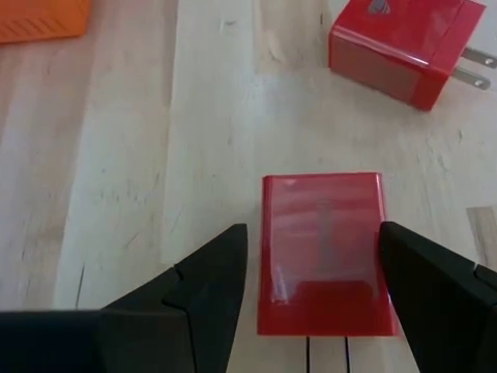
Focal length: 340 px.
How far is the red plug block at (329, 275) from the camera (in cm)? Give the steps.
Physical size ≈ 5.8 cm
Edges: (329, 173), (329, 336)
Size in the image = 336 - 173 = 163 px
Depth = focal length * physical size / size in the image = 340 * 5.8 / 163 = 12.1 cm
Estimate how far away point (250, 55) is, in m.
0.180
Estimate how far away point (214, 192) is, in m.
0.153
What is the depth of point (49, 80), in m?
0.184
